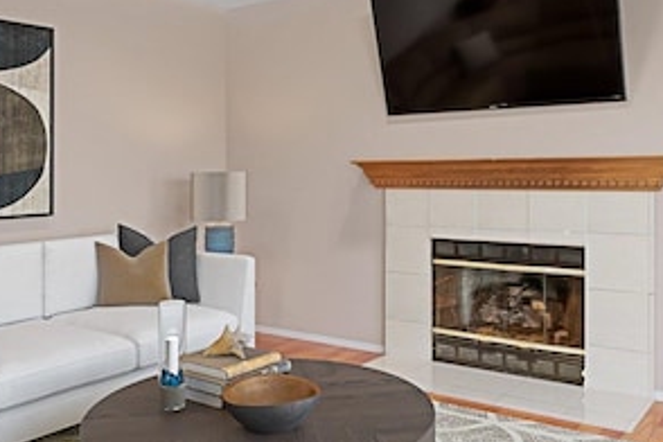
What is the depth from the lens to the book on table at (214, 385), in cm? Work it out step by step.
Opposite edges: (184, 369), (291, 368)
Actual span parallel to the image plane ≈ 38.1 cm
Apparent span = √((291 − 184)² + (369 − 368)²) = 107 px
Focal length ≈ 750 px
Distance from the camera = focal length × actual span ÷ apparent span = 750 × 38.1 ÷ 107 = 267.1 cm
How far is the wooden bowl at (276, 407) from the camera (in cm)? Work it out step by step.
Opposite edges: (223, 403), (319, 394)
Actual span parallel to the image plane ≈ 32.2 cm
Apparent span = √((319 − 223)² + (403 − 394)²) = 96 px
Distance from the camera = focal length × actual span ÷ apparent span = 750 × 32.2 ÷ 96 = 251.6 cm
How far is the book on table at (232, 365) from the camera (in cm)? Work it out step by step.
Opposite edges: (180, 365), (284, 360)
Actual span parallel to the image plane ≈ 37.4 cm
Apparent span = √((284 − 180)² + (365 − 360)²) = 104 px
Distance from the camera = focal length × actual span ÷ apparent span = 750 × 37.4 ÷ 104 = 269.7 cm
